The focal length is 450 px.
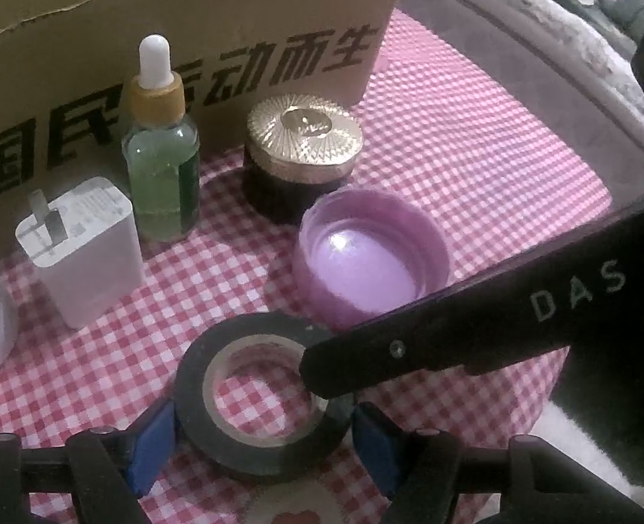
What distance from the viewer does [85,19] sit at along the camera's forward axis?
4.94 inches

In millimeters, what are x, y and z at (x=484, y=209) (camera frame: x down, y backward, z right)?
(-33, -260, 99)

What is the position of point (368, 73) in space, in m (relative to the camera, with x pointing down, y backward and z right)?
(-0.124, -0.278, 0.033)

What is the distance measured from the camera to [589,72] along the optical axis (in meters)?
0.48

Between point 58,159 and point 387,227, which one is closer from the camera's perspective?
point 58,159

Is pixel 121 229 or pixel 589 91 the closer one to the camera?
pixel 121 229

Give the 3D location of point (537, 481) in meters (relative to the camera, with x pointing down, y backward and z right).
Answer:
(0.043, -0.077, 0.046)

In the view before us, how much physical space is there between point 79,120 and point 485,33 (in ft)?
2.07

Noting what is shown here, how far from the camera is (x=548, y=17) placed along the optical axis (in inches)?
19.61

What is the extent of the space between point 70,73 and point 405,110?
227 mm

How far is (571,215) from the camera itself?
0.932 ft

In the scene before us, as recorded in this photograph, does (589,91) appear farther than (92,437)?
Yes

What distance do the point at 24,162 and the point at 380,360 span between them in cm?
15.4

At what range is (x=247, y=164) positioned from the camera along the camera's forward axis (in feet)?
0.68

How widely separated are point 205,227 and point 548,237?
8.14 inches

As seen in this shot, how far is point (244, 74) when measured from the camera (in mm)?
205

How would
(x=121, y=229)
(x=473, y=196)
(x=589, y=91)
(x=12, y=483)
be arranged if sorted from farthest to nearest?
(x=589, y=91)
(x=473, y=196)
(x=121, y=229)
(x=12, y=483)

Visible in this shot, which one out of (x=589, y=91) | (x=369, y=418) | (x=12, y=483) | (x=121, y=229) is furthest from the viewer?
(x=589, y=91)

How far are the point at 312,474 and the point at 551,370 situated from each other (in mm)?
136

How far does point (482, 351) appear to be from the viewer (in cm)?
9.4

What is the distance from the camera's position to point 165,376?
0.16 m

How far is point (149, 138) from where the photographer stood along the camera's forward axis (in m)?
0.16

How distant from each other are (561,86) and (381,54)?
34.5 cm
